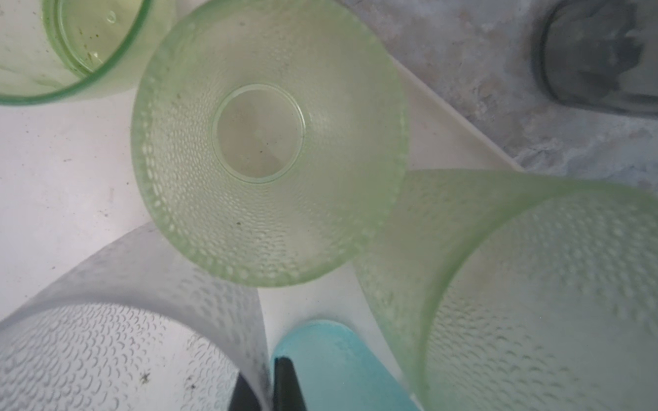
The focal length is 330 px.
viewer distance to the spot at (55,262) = 145 mm
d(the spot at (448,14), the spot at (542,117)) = 75 mm
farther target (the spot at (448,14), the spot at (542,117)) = the spot at (542,117)
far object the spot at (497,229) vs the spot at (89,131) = the spot at (89,131)
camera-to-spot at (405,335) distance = 93 mm
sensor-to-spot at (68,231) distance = 144 mm
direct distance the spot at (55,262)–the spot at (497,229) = 185 mm
